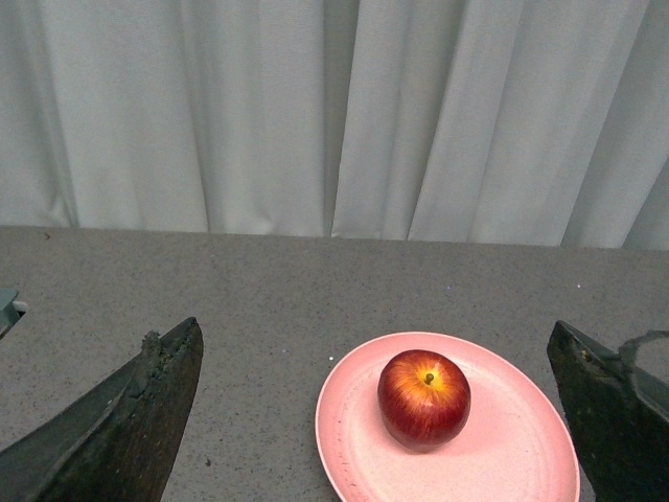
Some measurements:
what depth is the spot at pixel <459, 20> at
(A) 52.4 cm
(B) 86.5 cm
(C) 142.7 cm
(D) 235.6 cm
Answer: (A) 52.4 cm
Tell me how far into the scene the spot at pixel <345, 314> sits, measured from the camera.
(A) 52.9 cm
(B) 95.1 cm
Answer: (A) 52.9 cm
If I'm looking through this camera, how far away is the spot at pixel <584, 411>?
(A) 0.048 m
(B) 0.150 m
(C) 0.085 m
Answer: (C) 0.085 m
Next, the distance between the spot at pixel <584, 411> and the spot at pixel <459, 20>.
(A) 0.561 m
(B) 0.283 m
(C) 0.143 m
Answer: (A) 0.561 m
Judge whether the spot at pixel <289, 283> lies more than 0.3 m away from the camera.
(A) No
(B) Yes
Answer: (B) Yes
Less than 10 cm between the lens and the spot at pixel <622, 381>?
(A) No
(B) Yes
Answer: (B) Yes
